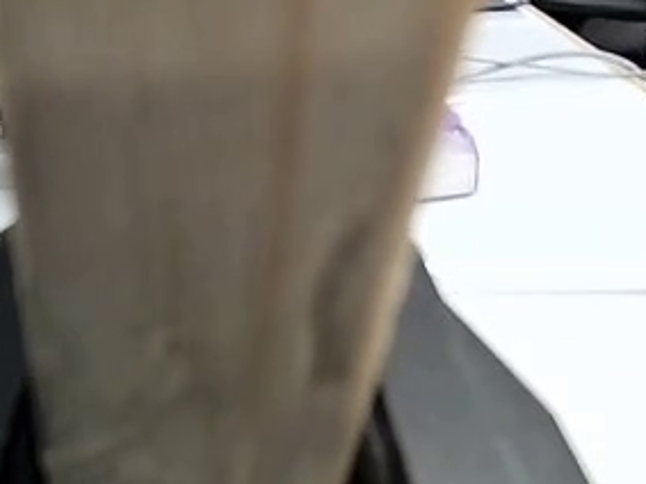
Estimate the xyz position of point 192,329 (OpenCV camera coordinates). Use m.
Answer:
(-0.011, 0.007, 0.056)

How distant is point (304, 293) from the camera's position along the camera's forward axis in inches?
2.22

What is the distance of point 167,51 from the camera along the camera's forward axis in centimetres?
4.5

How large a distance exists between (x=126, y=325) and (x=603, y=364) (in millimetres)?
338

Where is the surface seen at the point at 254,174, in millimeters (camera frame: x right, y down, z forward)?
(-5, -5, 51)

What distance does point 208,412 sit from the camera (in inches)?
2.36

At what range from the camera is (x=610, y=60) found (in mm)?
682

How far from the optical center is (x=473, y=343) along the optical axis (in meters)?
0.072

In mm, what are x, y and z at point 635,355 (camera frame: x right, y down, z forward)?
(141, 51, 365)

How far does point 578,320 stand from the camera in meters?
0.383

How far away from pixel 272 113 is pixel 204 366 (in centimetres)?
2.3

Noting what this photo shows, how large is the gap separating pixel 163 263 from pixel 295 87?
1.7 centimetres

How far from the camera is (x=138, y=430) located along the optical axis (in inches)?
2.34

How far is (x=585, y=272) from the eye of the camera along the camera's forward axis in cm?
41.6

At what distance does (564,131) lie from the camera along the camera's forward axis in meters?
0.564

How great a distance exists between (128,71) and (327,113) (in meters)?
0.014
